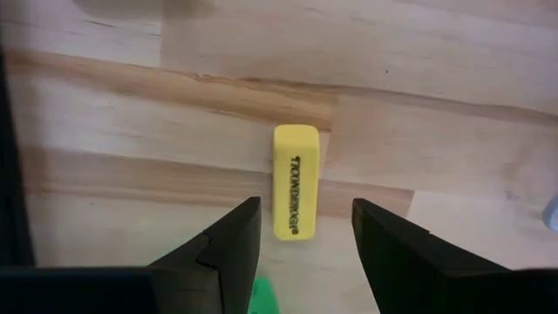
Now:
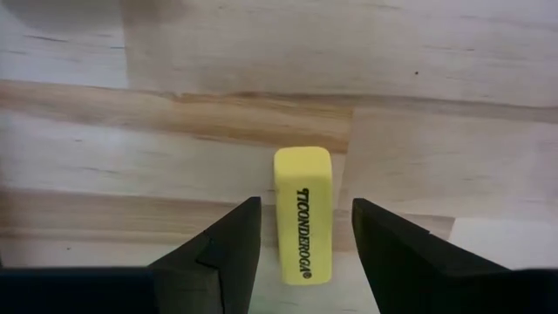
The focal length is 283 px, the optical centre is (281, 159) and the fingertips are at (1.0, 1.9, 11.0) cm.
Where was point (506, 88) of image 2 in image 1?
[454, 88]
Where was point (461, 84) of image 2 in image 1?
[421, 82]
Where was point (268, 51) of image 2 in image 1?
[275, 46]
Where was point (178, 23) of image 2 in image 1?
[206, 19]
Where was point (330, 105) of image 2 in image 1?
[320, 92]
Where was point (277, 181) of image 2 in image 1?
[275, 152]
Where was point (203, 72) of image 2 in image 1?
[223, 60]
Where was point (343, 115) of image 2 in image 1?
[330, 101]
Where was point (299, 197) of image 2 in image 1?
[292, 163]
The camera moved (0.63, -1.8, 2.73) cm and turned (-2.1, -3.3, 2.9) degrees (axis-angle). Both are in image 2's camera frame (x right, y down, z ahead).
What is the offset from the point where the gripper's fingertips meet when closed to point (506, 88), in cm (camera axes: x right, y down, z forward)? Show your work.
Match in image 1: (454, 88)
Lens distortion: small
Corrected for the turn = (454, 88) rotated by (2.1, 3.3, -2.9) degrees = (475, 64)
Disparity in x = 475 - 506 = -31 px
Pixels from centre = 475 - 281 = 194 px
Depth = (focal length × move right - pixels from centre × move ahead) / disparity = (283 × 0.63 - 194 × 2.73) / (-31) = (178.29 - 529.62) / (-31) = -351.33 / (-31) = 11.3 cm
Right of the camera = (x - centre x) × depth / focal length = (506 - 281) × 11.3 / 283 = 9.0 cm
Down from the camera = (y - centre y) × depth / focal length = (88 - 159) × 11.3 / 283 = -2.8 cm
From the fingertips = (right, down, depth) - fingertips = (9.0, -2.8, 11.3) - (1.0, 1.9, 11.0) = (8.0, -4.7, 0.3) cm
Between the fingers? no
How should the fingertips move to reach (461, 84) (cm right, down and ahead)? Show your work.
Match in image 1: (421, 82)
Lens distortion: small
Corrected for the turn = (421, 82) rotated by (2.1, 3.3, -2.9) degrees = (439, 60)
Disparity in y = 60 - 84 = -24 px
Pixels from centre = 60 - 159 = -99 px
Depth = (focal length × move down - pixels from centre × move ahead) / disparity = (283 × (-1.8) - (-99) × 2.73) / (-24) = (-509.4 - (-270.27)) / (-24) = -239.13 / (-24) = 10.0 cm
Right of the camera = (x - centre x) × depth / focal length = (461 - 281) × 10.0 / 283 = 6.4 cm
Down from the camera = (y - centre y) × depth / focal length = (84 - 159) × 10.0 / 283 = -2.7 cm
From the fingertips = (right, down, depth) - fingertips = (6.4, -2.7, 10.0) - (1.0, 1.9, 11.0) = (5.4, -4.6, -1.0) cm
Between the fingers? no
